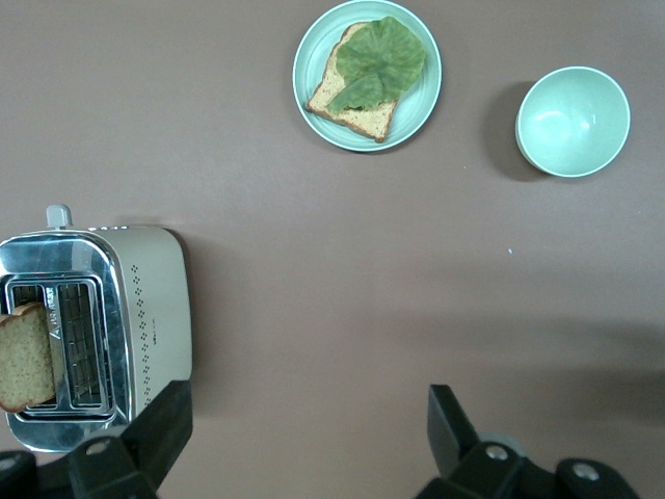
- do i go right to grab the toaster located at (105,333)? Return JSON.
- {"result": false}
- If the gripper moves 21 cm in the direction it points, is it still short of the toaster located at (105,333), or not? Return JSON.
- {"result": true}
